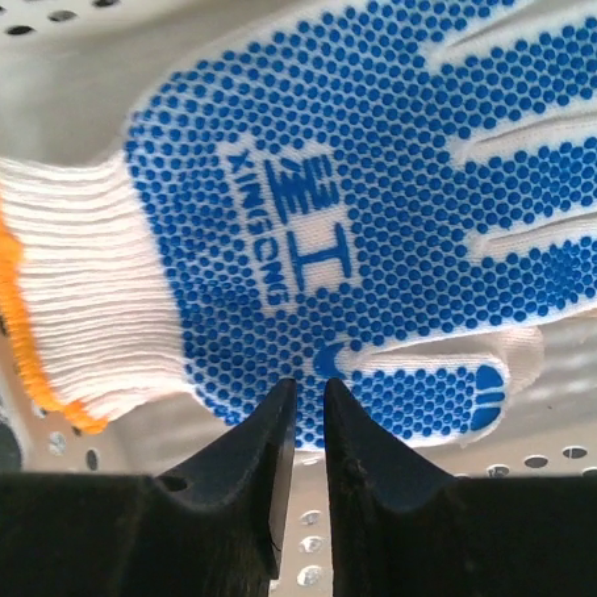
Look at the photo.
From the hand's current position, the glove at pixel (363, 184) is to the right.
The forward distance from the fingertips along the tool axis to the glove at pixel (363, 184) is four centimetres.
